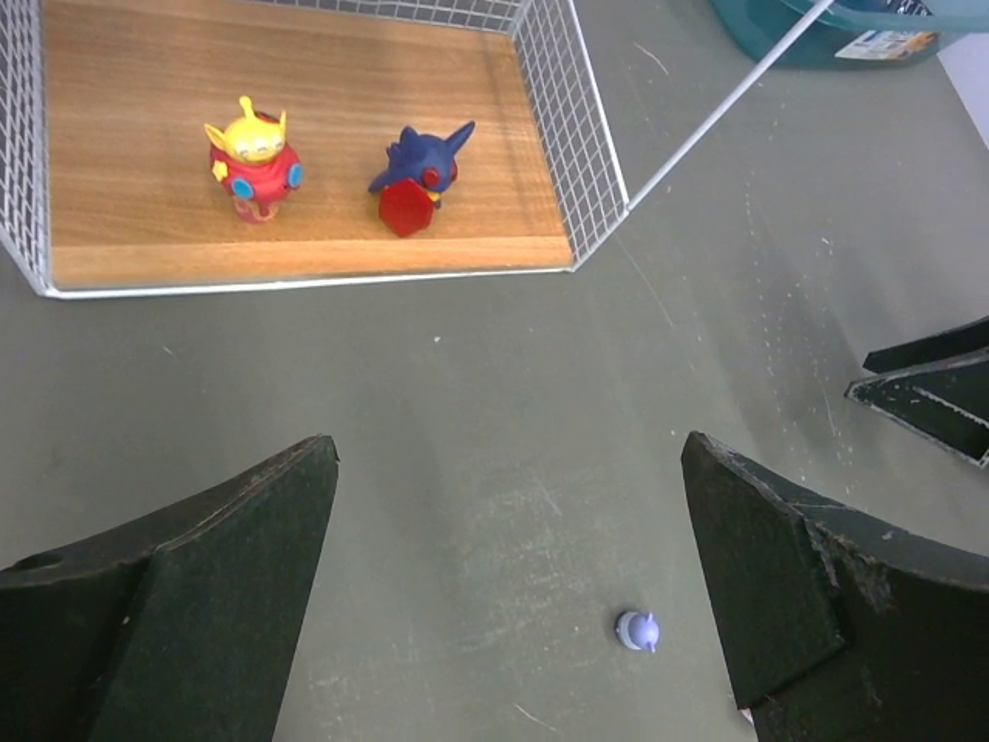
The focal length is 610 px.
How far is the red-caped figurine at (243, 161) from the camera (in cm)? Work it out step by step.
True span ≈ 4.0 cm
Endpoints: (211, 171), (291, 147)
Apparent span = sqrt((291 - 211)^2 + (171 - 147)^2) = 84 px
Depth = focal length * true span / apparent span = 610 * 4.0 / 84 = 29.0 cm
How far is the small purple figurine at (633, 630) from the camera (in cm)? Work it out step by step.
True span ≈ 2.5 cm
Endpoints: (615, 628), (658, 633)
Apparent span = sqrt((658 - 615)^2 + (633 - 628)^2) = 43 px
Depth = focal length * true span / apparent span = 610 * 2.5 / 43 = 35.5 cm
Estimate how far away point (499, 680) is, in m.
0.316
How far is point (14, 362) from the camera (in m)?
0.283
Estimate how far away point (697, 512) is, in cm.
13.7
